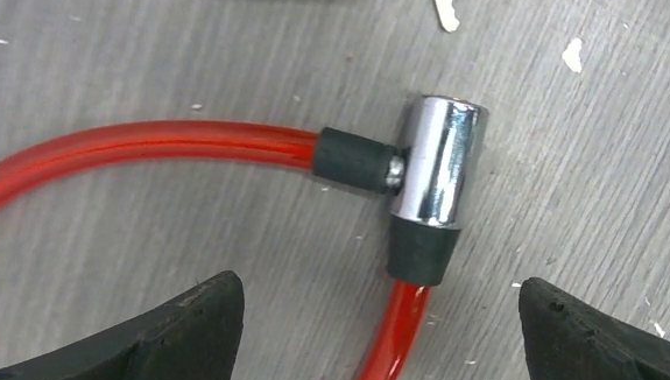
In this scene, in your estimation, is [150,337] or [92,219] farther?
[92,219]

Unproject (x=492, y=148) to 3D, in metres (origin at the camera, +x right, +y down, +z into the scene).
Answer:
(0.055, -0.014, 0.173)

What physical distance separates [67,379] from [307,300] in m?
0.120

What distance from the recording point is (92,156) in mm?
185

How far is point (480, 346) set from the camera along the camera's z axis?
18.2 cm

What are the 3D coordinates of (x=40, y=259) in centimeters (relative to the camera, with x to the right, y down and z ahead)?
(-10.9, 2.6, 19.8)

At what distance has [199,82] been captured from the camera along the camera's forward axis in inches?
7.17

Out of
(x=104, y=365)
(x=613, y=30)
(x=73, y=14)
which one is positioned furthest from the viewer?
(x=73, y=14)

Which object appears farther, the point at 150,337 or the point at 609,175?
the point at 609,175

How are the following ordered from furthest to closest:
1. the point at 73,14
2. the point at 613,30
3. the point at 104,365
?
1. the point at 73,14
2. the point at 613,30
3. the point at 104,365

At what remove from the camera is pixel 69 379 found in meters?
0.072

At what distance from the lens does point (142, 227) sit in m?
0.192

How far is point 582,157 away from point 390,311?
87 millimetres

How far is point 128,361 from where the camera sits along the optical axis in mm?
85

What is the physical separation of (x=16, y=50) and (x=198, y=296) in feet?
0.414

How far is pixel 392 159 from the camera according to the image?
0.537ft

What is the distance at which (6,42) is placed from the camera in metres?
0.188

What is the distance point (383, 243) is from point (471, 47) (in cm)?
7.4

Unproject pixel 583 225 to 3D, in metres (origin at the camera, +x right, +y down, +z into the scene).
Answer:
(0.089, 0.013, 0.172)

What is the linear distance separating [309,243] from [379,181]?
1.54 inches

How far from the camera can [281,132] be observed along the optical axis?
6.84 inches

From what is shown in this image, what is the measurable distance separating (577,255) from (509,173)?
0.131 feet

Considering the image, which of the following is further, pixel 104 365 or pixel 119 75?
pixel 119 75
